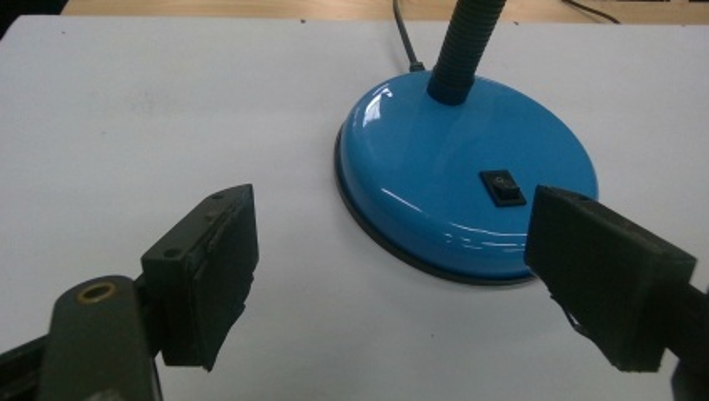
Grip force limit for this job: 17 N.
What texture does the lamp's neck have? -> Ribbed
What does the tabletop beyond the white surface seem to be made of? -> It seems to be made of light-coloured wood.
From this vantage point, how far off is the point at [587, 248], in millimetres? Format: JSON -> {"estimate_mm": 80}
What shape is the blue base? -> Round, like a disc
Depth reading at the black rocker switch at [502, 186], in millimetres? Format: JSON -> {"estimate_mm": 169}
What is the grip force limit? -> 17 N
